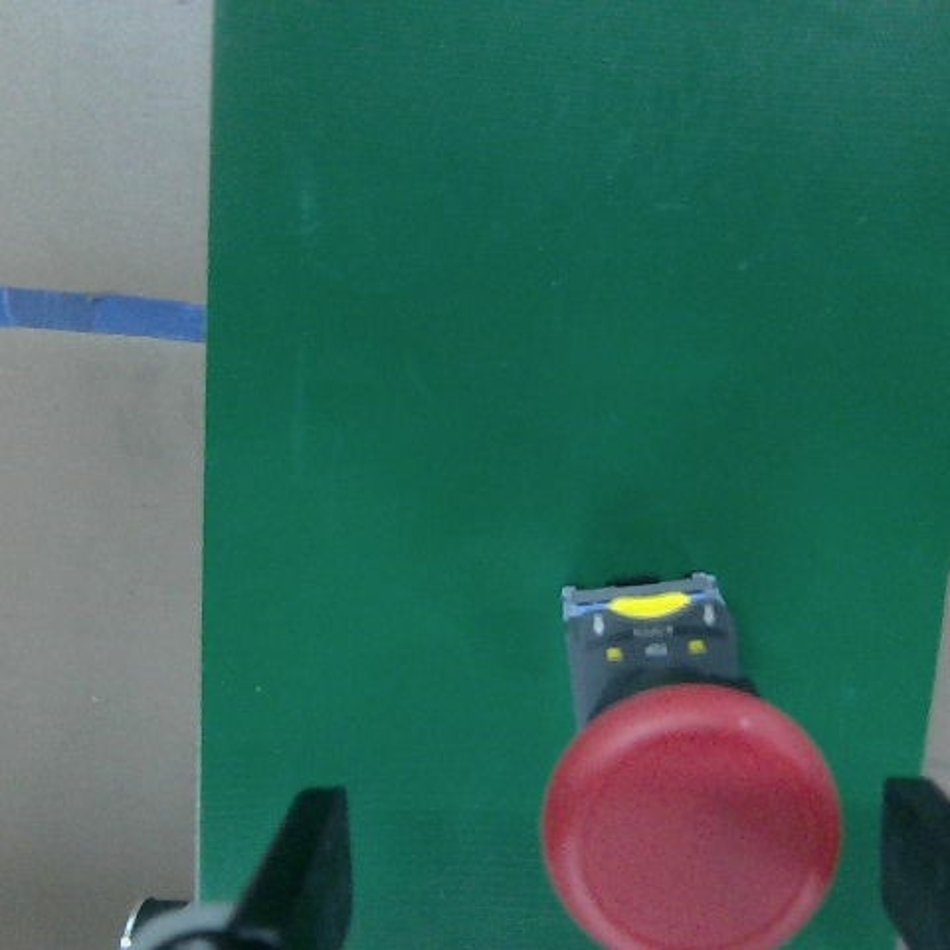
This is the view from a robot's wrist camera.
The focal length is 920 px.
- How should I move, left or right, to get my gripper in line with the red button located at column 689, row 812?
- right
- How far does the red button located at column 689, row 812 lie from the point of view of this shot?
- around 15.0 cm
